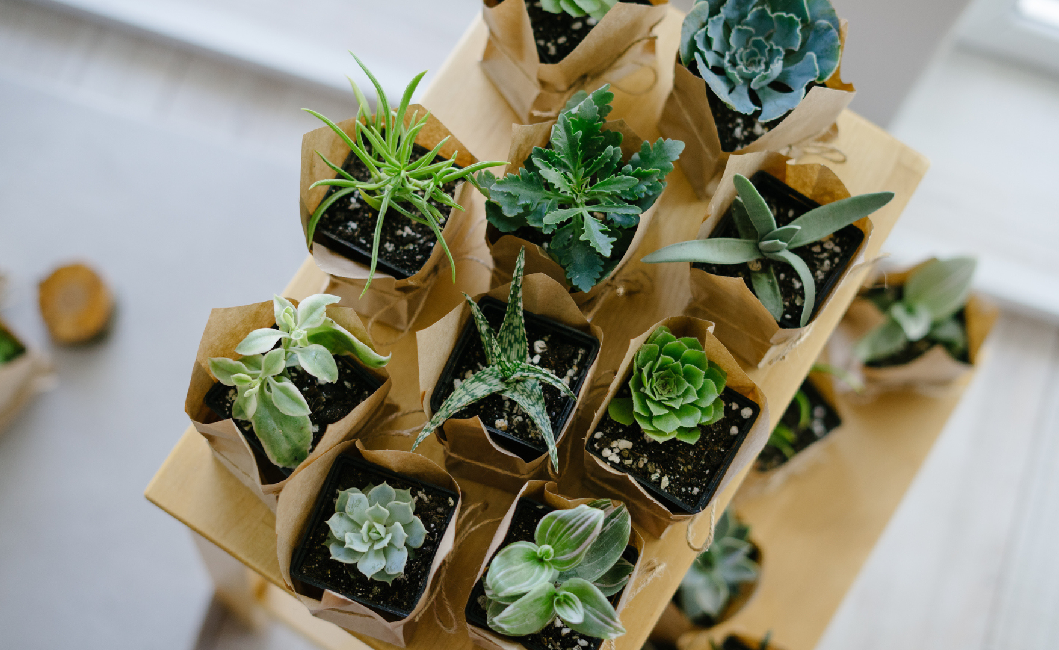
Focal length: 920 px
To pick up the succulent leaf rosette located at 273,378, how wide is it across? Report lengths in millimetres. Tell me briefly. Close to 69mm.
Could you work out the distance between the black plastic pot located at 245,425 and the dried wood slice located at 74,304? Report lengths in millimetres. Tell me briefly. It's about 455mm.
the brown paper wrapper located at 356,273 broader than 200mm no
